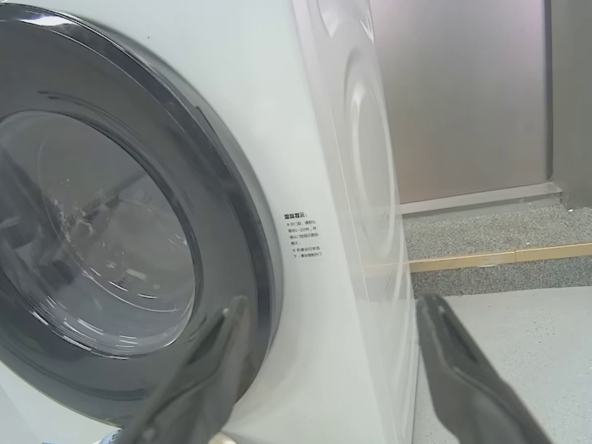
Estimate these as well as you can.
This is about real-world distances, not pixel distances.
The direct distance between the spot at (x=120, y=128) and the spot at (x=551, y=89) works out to 45.9 inches.
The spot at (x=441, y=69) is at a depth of 46.1 inches.
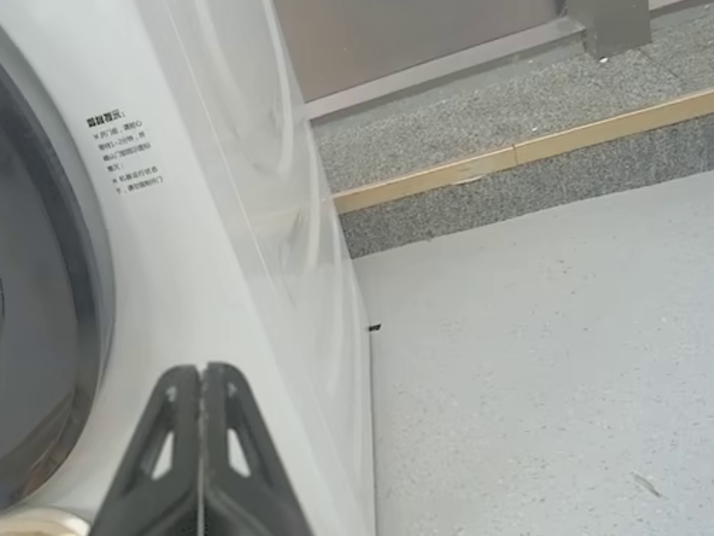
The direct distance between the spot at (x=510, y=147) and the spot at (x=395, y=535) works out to 24.2 inches.
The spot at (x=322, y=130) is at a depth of 50.9 inches.
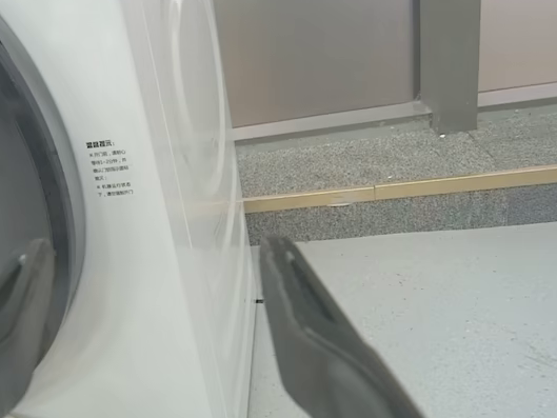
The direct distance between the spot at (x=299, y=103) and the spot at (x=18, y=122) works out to 41.9 inches.
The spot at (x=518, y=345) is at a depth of 34.2 inches.
